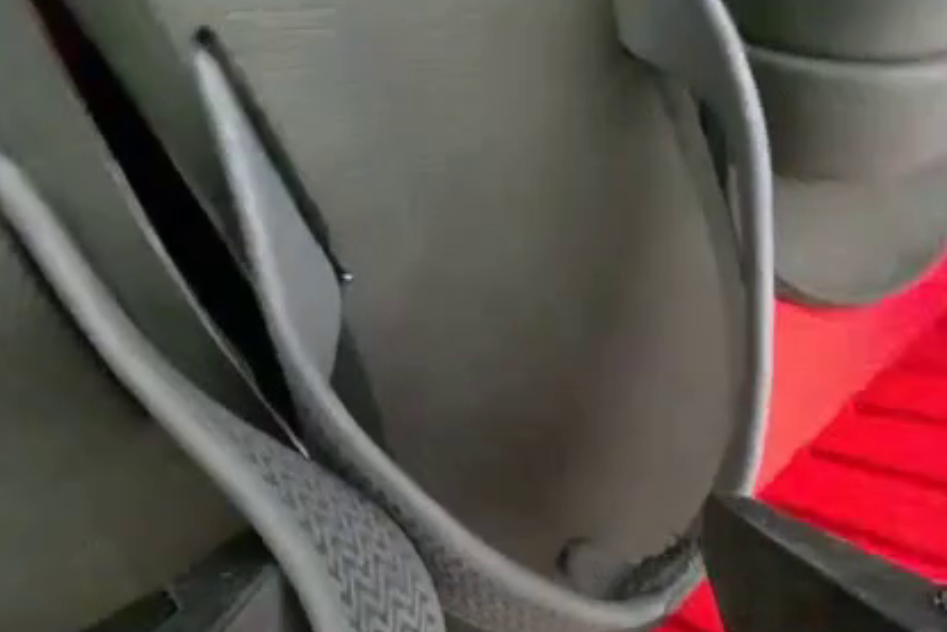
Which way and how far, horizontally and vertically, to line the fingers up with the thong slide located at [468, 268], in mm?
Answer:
7 mm left and 30 mm up
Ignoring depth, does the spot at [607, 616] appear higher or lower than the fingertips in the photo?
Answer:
lower
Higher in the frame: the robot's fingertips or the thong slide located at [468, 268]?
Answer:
the thong slide located at [468, 268]
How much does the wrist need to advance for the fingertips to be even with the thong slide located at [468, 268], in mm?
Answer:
38 mm
